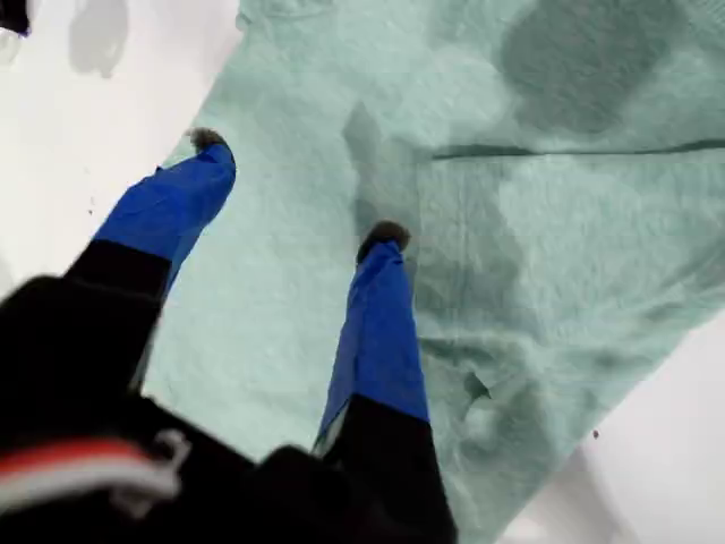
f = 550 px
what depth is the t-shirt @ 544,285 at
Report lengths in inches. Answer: 8.9
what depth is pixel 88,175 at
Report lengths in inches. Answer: 14.4
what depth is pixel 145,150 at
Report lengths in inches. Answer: 13.3
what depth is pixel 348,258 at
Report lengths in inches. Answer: 11.0
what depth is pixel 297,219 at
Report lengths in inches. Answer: 11.4
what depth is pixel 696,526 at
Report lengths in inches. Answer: 8.7
